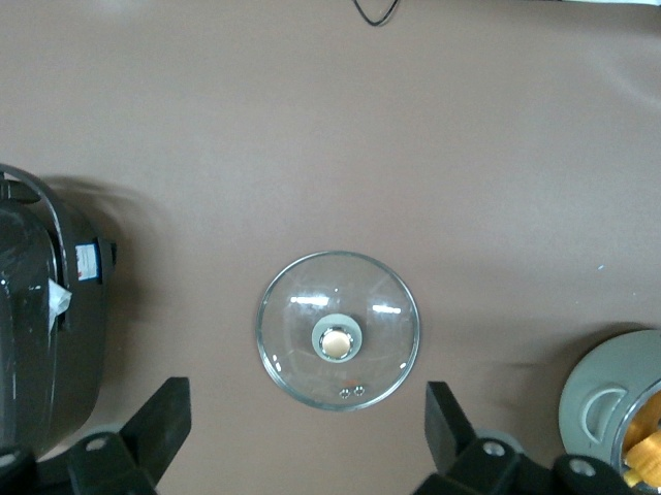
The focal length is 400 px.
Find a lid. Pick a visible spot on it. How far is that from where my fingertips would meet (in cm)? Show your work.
Where the fingertips would meet: pixel (308, 403), depth ≈ 16.4 cm
Lid: pixel (338, 322), depth ≈ 55.4 cm
Ahead = object depth - fingertip depth = 55.4 - 16.4 = 39.0 cm
Right of the fingertips ≈ 1.6 cm
Down from the fingertips ≈ 3.5 cm
Total distance = sqrt(ahead^2 + right^2 + down^2) = sqrt(39.0^2 + 1.6^2 + 3.5^2) = 39.2 cm
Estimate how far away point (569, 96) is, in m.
0.556
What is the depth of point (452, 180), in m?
0.570
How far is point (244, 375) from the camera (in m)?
0.604
